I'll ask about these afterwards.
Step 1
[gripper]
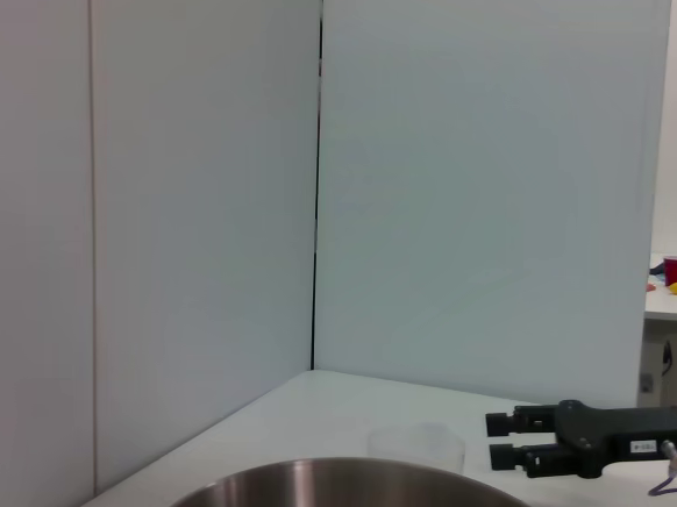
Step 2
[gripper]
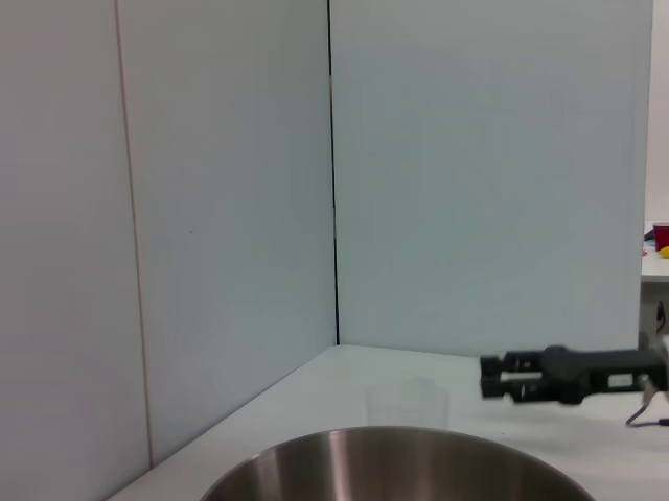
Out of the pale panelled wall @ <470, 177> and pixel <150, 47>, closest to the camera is pixel <150, 47>.
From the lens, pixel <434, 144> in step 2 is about 33.6 inches away.
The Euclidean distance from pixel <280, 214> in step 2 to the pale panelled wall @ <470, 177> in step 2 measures 10.1 inches.
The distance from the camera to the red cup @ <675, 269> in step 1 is 81.1 inches.
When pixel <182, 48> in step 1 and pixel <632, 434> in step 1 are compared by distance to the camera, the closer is pixel <632, 434> in step 1.
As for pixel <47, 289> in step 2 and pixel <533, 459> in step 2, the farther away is pixel <47, 289> in step 2.
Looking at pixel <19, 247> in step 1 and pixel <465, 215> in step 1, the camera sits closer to pixel <19, 247> in step 1.
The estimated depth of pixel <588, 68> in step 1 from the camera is 31.3 inches.
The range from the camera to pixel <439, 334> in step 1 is 35.1 inches.
